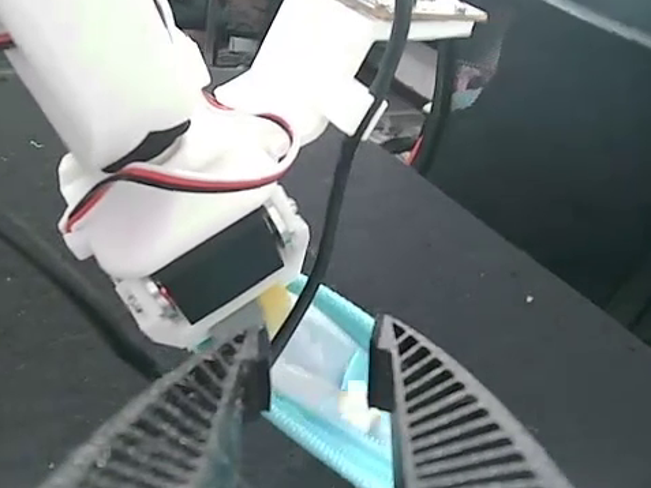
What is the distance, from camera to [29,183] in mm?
426

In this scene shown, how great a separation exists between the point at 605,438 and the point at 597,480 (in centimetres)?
3.3

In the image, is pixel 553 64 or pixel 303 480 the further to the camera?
pixel 553 64

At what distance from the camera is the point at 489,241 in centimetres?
49.1

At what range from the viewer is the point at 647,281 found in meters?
0.644

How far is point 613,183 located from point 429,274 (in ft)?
0.946

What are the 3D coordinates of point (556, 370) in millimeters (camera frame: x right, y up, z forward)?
(149, -81, 395)

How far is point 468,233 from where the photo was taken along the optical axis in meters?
0.493

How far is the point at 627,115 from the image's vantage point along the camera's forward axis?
1.928 feet

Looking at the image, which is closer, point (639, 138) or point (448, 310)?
point (448, 310)

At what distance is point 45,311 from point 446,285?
258 mm

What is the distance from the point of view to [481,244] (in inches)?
19.08

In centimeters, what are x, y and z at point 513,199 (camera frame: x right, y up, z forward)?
(21.6, 5.1, 70.2)

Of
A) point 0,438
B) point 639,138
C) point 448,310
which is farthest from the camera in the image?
point 639,138

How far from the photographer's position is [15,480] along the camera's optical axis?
27.2 centimetres

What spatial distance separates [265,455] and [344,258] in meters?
0.166

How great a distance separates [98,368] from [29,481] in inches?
2.54

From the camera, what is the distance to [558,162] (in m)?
0.652

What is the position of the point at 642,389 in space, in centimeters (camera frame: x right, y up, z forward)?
(20.5, -9.4, 39.8)

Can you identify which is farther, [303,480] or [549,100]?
[549,100]

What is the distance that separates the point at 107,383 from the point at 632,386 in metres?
0.322

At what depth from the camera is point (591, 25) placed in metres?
0.592

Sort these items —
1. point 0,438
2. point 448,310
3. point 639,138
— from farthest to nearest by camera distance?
point 639,138 > point 448,310 > point 0,438
